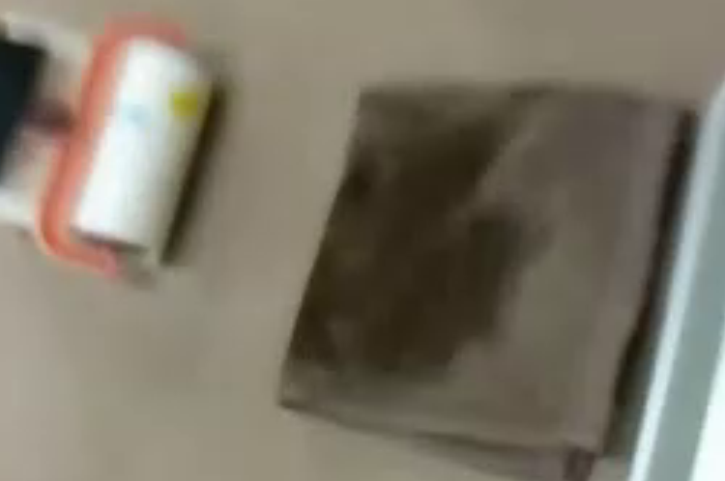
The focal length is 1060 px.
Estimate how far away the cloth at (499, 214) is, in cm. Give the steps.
Physical size ~ 16.1 cm
Opposite edges: (433, 441), (536, 88)
Apparent size = sqrt((536 - 433)**2 + (441 - 88)**2) = 368 px
Depth = focal length * physical size / apparent size = 1060 * 16.1 / 368 = 46.4 cm
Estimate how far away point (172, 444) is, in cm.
52.8
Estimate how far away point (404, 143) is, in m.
0.481
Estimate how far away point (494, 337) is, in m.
0.442
